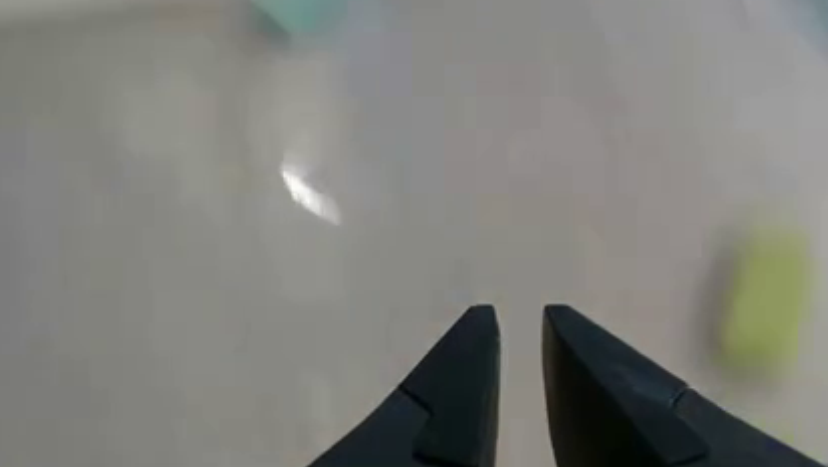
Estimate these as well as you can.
The real-world width of the yellow-green block near x=768, y=296 is close to 3 centimeters.
Along the camera's viewing axis, the yellow-green block near x=768, y=296 is 28 centimeters out.
